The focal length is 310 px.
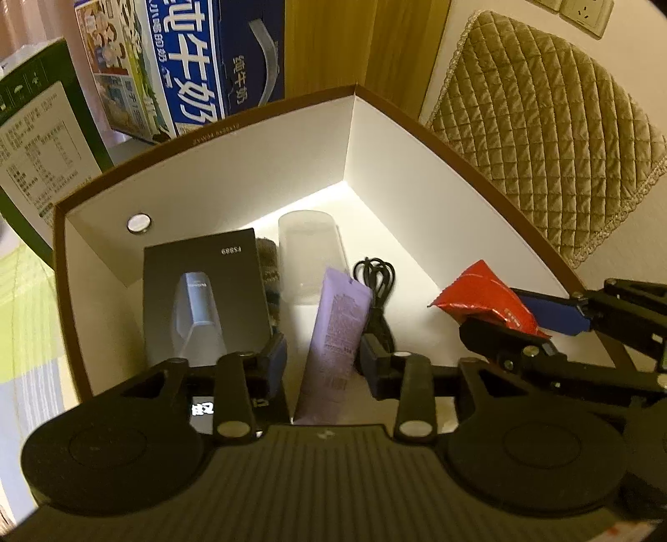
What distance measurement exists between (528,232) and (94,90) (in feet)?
1.94

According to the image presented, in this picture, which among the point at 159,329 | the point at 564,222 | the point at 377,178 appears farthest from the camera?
the point at 564,222

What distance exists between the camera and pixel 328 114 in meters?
0.23

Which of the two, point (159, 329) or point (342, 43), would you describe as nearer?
point (159, 329)

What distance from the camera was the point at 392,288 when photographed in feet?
0.84

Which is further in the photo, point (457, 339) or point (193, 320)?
point (457, 339)

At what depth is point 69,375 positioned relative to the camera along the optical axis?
0.305 feet

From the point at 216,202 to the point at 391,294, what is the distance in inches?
6.42

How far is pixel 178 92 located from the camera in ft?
0.80

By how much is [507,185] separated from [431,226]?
374 millimetres

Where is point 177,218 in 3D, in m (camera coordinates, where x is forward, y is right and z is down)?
(0.222, -0.116, -0.037)

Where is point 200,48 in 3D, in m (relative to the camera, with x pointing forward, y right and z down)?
(0.193, -0.103, -0.177)

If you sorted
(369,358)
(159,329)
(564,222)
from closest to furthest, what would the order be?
1. (369,358)
2. (159,329)
3. (564,222)

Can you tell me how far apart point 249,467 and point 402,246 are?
0.26 metres

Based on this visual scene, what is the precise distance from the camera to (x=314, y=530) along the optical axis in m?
0.04

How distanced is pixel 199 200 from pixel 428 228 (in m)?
0.18

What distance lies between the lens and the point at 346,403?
208mm

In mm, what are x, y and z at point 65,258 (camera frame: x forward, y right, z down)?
(132, -150, -4)

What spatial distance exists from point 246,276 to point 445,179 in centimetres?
14.9

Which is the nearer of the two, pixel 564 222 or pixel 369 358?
pixel 369 358

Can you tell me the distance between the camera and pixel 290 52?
38.6cm

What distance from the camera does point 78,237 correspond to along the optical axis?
0.16 m

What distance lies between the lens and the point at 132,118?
12.44 inches
